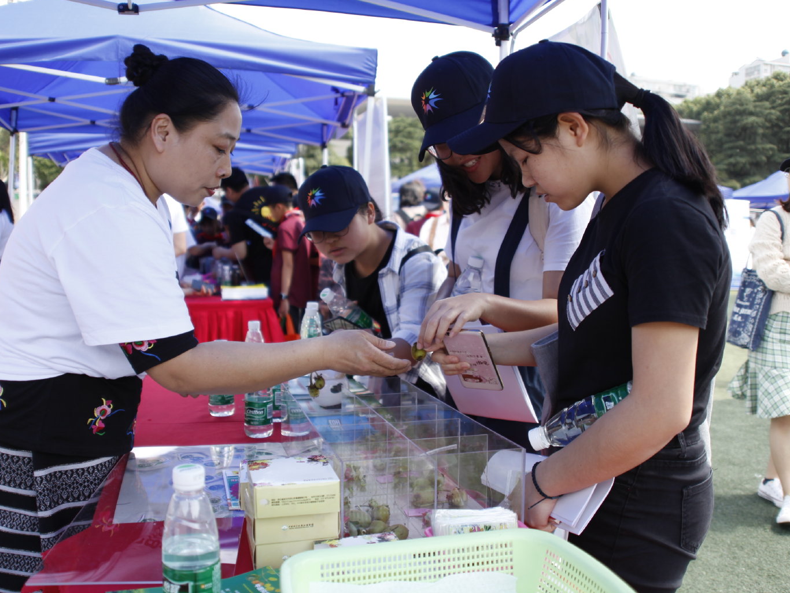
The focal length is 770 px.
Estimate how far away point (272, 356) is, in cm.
125.6
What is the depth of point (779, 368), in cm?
267.3
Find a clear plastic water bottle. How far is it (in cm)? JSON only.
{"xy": [258, 397], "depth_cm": 164.6}
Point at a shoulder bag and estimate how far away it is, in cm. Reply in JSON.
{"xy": [752, 307], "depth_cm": 276.0}
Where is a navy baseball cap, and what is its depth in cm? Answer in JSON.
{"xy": [540, 91], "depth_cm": 110.7}
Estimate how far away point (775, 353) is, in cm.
270.0
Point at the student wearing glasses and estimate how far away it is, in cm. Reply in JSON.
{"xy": [374, 261], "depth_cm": 208.9}
